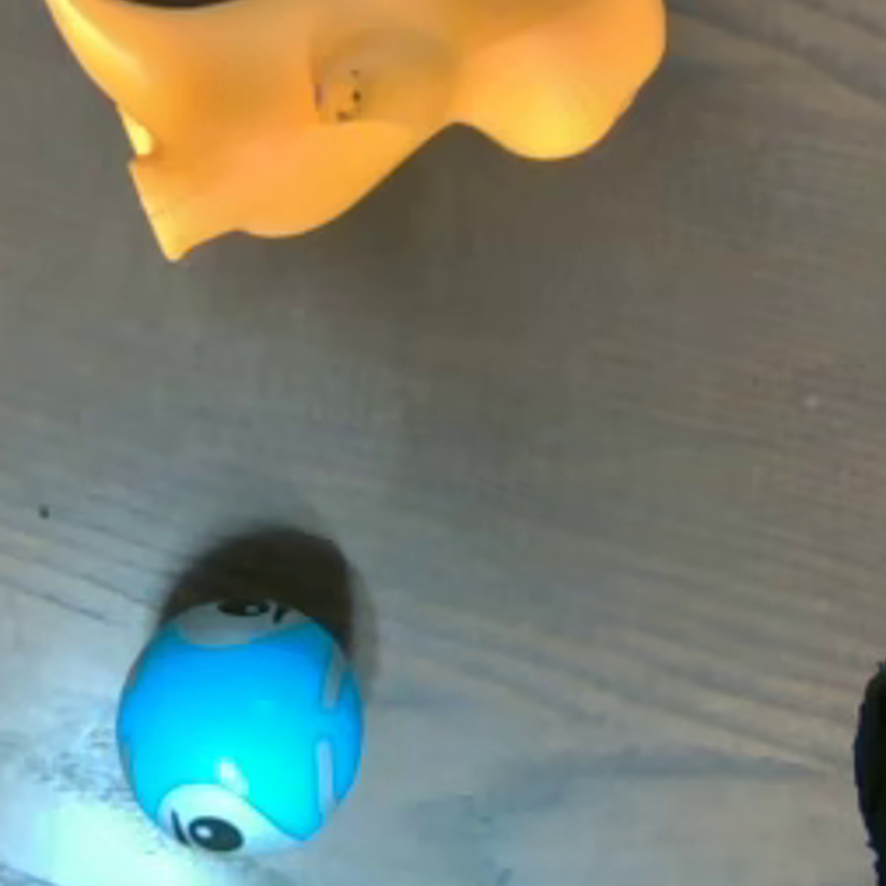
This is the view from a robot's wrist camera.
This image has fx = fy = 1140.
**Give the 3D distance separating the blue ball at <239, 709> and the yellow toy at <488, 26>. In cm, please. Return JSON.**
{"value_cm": 16.4}

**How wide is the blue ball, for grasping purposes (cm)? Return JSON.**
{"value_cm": 5.6}

